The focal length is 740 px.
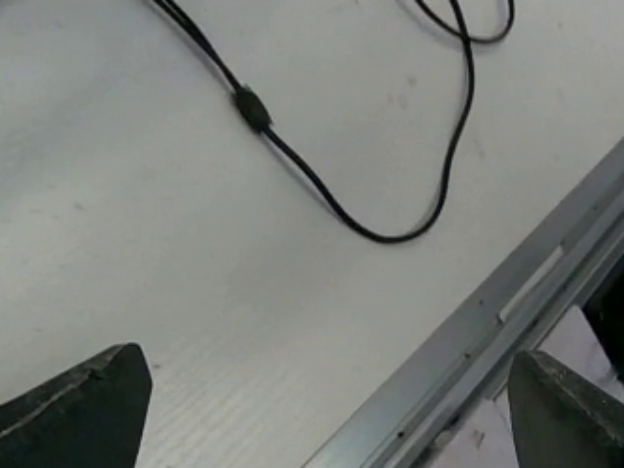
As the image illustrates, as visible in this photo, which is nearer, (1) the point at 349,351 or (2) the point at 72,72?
(2) the point at 72,72

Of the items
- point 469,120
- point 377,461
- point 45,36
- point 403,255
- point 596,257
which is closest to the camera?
point 45,36

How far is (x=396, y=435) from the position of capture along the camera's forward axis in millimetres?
323

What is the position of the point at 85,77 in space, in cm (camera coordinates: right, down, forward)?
(-8.6, -5.9, 28.9)

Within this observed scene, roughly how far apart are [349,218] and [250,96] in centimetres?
6.9

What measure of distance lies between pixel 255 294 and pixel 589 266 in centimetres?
22.5

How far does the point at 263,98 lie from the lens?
1.090ft

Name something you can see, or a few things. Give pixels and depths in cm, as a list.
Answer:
- metal rail (518, 296): 39.0 cm

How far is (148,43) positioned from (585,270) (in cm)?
27.3

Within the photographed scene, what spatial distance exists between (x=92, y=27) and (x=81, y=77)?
0.075ft

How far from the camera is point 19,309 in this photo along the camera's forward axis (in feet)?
0.831

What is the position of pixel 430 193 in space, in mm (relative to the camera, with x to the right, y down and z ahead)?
(60, -20, 372)

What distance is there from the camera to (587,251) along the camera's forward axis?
1.416 ft

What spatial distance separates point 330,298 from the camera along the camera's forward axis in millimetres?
323

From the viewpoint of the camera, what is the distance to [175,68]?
312mm

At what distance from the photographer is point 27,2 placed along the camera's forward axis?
285mm

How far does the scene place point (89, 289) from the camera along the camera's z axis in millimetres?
268

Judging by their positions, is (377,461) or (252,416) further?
(377,461)
